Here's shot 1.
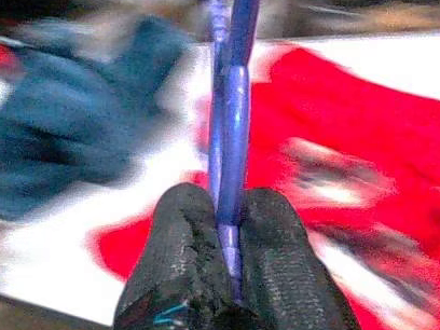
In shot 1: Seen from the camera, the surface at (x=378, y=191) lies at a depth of 15 inches.
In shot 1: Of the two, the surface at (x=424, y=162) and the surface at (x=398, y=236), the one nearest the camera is the surface at (x=398, y=236).
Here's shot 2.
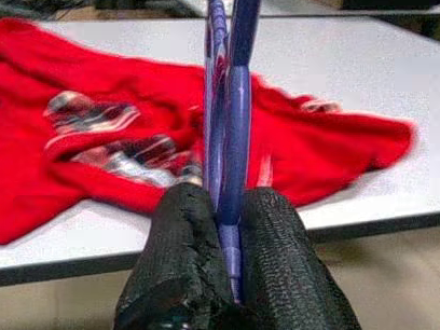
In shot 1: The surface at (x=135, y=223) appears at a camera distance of 16 inches.
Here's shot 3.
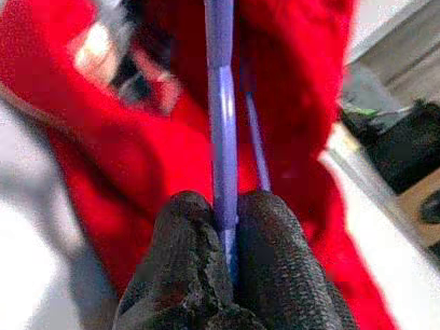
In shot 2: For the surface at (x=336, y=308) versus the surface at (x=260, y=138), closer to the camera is the surface at (x=336, y=308).
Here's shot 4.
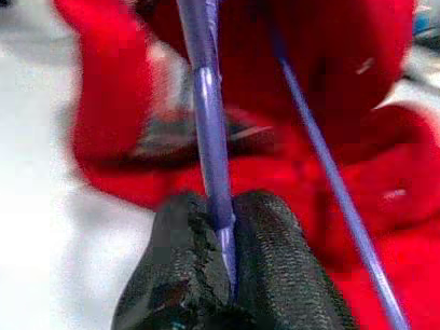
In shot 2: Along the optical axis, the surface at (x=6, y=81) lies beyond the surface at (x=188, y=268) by 16 inches.
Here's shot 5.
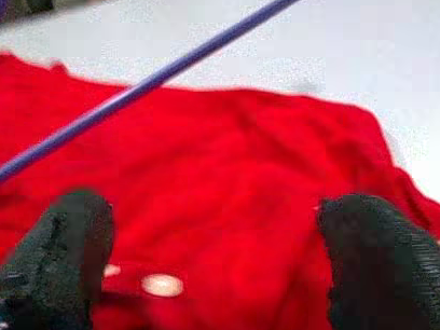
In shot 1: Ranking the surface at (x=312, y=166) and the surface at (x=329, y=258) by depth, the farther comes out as the surface at (x=312, y=166).
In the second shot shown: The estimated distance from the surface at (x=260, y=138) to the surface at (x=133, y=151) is 5 inches.
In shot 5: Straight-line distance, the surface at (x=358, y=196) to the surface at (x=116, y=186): 8 inches.
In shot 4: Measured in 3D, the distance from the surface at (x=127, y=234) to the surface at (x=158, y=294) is 5 inches.
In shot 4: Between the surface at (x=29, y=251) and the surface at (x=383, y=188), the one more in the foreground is the surface at (x=29, y=251).
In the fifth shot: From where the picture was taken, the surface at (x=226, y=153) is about 11 inches away.
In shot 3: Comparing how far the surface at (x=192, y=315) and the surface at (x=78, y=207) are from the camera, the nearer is the surface at (x=192, y=315).
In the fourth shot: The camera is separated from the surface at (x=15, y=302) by 5 inches.
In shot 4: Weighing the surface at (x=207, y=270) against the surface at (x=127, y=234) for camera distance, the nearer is the surface at (x=207, y=270).
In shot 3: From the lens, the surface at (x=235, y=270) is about 3 inches away.
